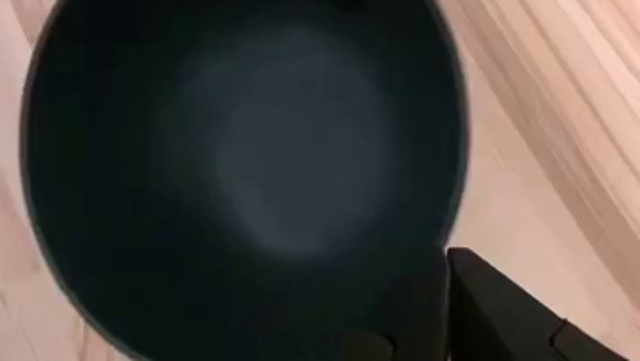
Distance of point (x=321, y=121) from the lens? ~0.215m
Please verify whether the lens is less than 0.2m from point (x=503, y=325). yes
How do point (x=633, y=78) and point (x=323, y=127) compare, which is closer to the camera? point (x=323, y=127)
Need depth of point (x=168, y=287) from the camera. ~0.200m
